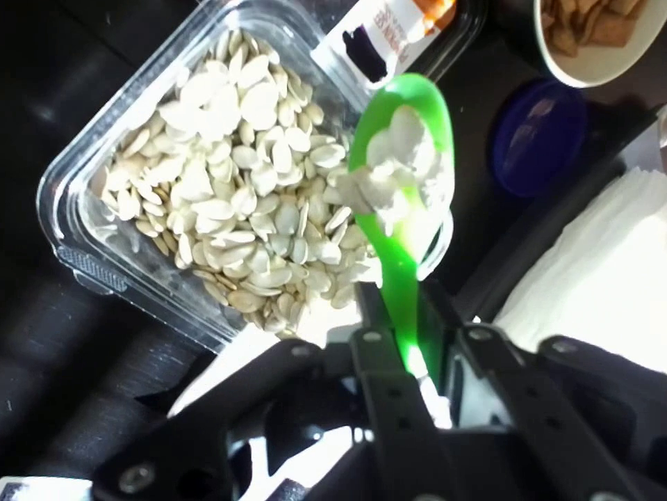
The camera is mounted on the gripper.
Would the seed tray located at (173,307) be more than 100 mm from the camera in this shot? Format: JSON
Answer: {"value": true}
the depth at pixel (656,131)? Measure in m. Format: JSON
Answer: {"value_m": 0.391}
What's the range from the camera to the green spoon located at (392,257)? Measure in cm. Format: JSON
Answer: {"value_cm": 15.5}
